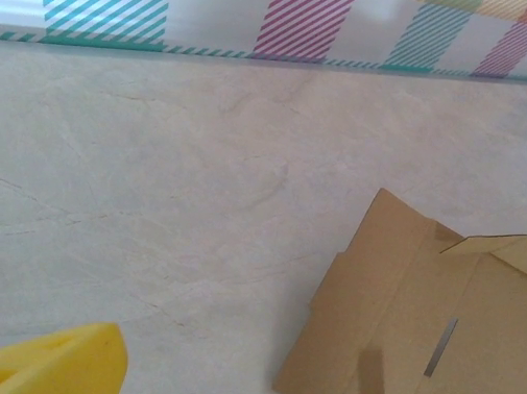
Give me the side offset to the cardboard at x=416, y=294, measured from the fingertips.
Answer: For the cardboard at x=416, y=294: 5.6 cm to the right.
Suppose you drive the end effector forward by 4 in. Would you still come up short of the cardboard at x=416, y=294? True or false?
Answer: True
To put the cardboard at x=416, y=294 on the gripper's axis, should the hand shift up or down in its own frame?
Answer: In the end effector's frame, pointing straight at the cardboard at x=416, y=294 requires the gripper to move down.
